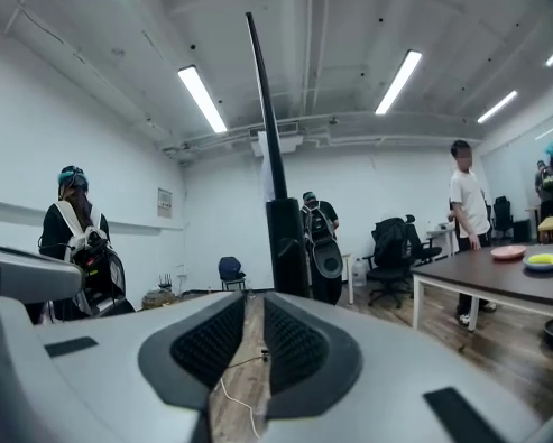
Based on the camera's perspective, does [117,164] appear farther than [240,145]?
No

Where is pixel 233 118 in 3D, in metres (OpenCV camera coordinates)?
(-0.753, -1.915, 2.729)

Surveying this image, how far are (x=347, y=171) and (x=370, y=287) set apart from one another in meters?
2.184

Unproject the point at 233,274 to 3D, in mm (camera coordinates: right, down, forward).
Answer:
(-733, 939, 2861)

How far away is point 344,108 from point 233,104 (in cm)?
221.8

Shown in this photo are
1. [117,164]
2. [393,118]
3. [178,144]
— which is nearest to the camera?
[117,164]

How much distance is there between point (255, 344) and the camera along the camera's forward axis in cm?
155.3

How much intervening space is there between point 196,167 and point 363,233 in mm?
3747

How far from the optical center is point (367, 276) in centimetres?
225.0

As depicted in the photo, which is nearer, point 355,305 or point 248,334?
point 248,334

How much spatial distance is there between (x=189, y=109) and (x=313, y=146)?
2.421 metres

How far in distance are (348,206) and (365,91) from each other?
2234 mm

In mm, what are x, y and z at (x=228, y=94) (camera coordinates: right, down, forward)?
(-710, -1991, 2162)

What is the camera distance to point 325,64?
1.947 metres

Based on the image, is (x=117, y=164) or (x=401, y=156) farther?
(x=401, y=156)

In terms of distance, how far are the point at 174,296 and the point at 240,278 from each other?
1.241m

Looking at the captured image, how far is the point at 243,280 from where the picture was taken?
111.24 inches

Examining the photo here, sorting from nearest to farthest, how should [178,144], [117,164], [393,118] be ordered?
[117,164] < [178,144] < [393,118]

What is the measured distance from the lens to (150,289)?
2.302 metres

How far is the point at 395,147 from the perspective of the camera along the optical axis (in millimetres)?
3199

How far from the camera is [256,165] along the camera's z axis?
3405mm

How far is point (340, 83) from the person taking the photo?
234.5 centimetres

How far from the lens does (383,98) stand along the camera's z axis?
1.839 meters
